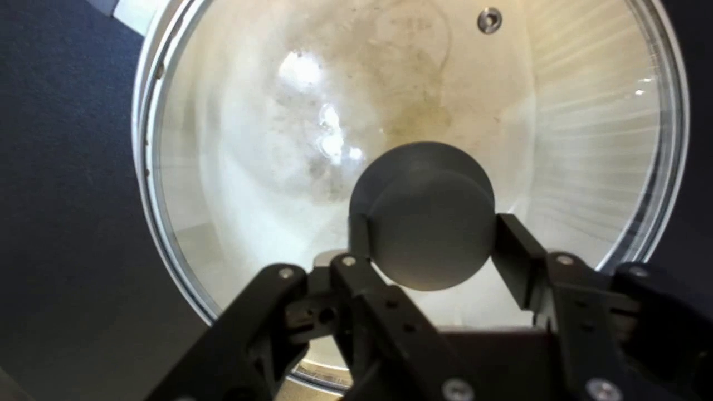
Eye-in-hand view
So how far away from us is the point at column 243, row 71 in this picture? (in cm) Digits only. 24.9
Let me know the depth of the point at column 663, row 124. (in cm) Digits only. 20.1
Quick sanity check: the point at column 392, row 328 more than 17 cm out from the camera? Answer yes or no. No
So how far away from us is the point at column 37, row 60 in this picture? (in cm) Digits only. 24.3
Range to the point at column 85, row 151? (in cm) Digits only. 26.6
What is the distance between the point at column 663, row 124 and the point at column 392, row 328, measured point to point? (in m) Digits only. 0.193
